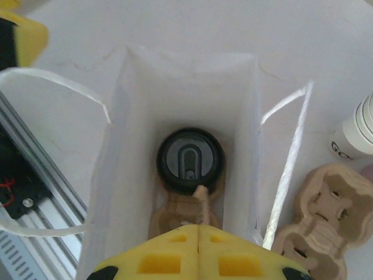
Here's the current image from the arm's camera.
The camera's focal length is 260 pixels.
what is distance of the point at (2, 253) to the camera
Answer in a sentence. The estimated depth of the point at (2, 253) from the camera is 42 cm.
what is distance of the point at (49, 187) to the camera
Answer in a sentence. The estimated depth of the point at (49, 187) from the camera is 45 cm.
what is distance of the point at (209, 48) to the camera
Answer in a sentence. The estimated depth of the point at (209, 48) from the camera is 53 cm.
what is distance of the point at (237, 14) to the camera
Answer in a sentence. The estimated depth of the point at (237, 14) from the camera is 55 cm.
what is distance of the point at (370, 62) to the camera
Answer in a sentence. The estimated depth of the point at (370, 62) from the camera is 51 cm.
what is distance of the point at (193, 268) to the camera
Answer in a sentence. The estimated depth of the point at (193, 268) from the camera is 6 cm.
